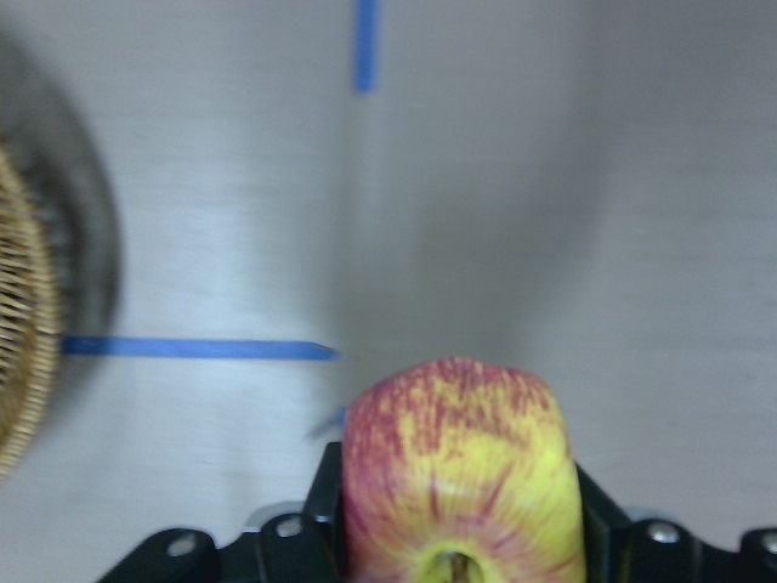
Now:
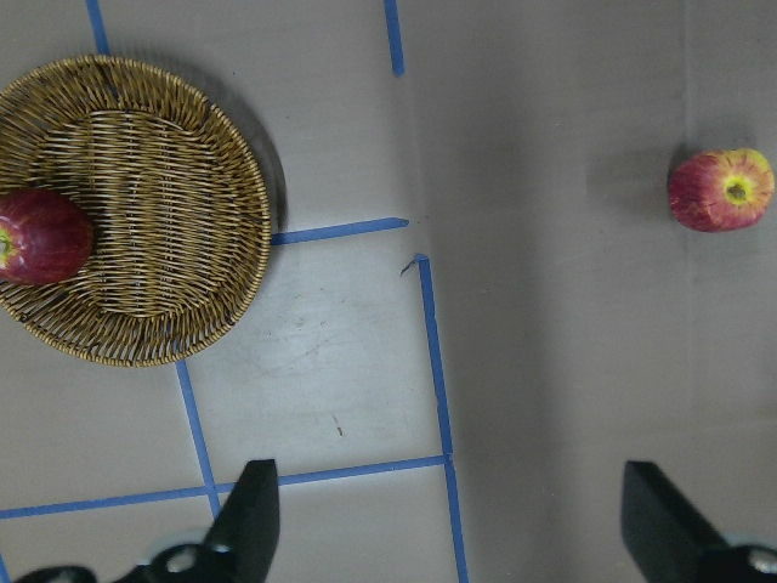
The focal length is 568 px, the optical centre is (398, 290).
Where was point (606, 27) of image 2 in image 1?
[740, 79]
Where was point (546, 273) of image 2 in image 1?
hidden
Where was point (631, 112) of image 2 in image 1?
[751, 238]
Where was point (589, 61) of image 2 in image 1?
[695, 135]
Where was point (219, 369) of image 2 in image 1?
out of view
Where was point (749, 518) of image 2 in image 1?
out of view
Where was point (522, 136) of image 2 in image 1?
[549, 248]
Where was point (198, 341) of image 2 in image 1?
out of view
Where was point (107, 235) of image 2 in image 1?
out of view
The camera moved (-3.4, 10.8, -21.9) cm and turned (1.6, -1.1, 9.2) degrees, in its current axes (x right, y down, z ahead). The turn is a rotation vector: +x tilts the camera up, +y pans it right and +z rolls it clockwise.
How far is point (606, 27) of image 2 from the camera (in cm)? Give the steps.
Match in image 1: (740, 79)
Lens distortion: small
With the camera's turn undone = (740, 79) rotated by (-1.6, 1.1, -9.2) degrees = (714, 42)
Disparity in x = 714 − 606 = 108 px
Pixels from centre = 714 − 398 = 316 px
Depth = (focal length × move right − pixels from centre × move ahead) / disparity = (568 × (-3.4) − 316 × (-21.9)) / 108 = (-1931.2 − (-6920.4)) / 108 = 4989.2 / 108 = 46.2 cm
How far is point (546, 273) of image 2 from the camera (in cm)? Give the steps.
Match in image 1: hidden, so can't triangulate
Depth by eye ≈ 51.8 cm
